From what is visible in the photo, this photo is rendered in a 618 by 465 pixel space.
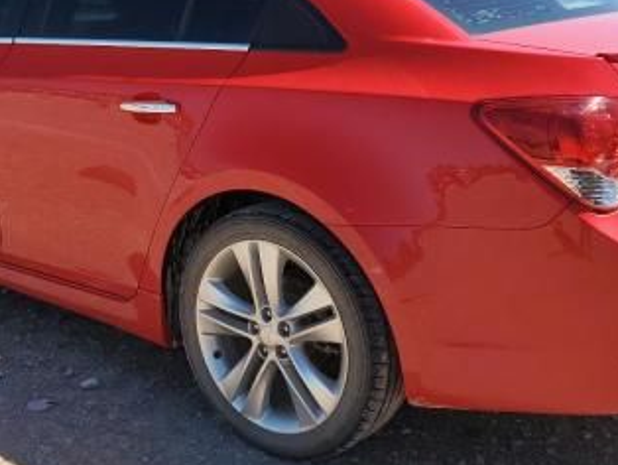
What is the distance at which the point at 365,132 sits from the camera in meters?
2.66

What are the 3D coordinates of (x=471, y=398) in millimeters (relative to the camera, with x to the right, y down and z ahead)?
(431, 442, 2715)

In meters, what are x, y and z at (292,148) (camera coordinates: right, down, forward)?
(-0.05, -0.24, 2.78)

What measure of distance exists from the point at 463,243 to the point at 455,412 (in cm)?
102

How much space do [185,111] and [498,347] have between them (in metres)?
1.17

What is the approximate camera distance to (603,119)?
2450 millimetres

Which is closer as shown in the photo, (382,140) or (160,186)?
(382,140)

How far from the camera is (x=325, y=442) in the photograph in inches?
117

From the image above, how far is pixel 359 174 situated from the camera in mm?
2669

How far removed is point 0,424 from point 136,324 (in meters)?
0.56

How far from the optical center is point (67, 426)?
332 cm

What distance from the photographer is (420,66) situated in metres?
2.64

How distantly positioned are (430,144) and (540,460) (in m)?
1.17

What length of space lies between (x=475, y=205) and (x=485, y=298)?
244 millimetres

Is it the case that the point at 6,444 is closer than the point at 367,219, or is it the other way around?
the point at 367,219

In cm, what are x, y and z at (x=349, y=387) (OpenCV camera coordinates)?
(11, 44, 286)

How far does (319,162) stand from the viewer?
2.73 m

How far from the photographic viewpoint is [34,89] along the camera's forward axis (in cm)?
344

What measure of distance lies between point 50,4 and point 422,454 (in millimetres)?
2029

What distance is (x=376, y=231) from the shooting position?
105 inches
